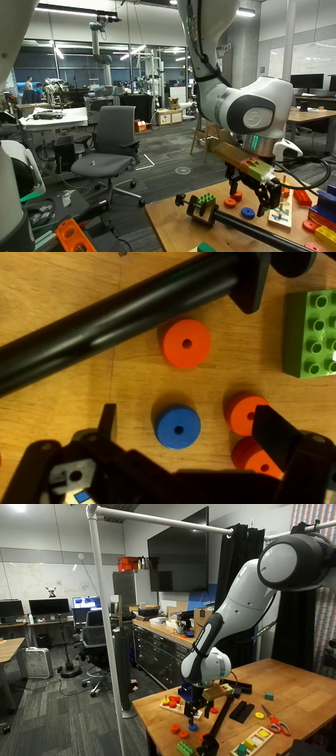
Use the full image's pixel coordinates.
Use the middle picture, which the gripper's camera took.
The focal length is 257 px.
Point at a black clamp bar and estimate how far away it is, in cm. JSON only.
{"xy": [81, 340], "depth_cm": 14.2}
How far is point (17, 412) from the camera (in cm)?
19.4
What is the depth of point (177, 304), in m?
0.142
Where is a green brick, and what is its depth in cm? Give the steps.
Pixel: (320, 332)
Edge pixels: (312, 377), (317, 290)
Apparent span = √((317 - 312)² + (377 - 290)²) = 87 px
Actual span ≈ 6.0 cm
Distance = focal length · actual span / apparent span = 257 · 6.0 / 87 = 17.7 cm
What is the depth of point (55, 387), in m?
0.193
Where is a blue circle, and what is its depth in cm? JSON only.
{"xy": [178, 427], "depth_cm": 20.7}
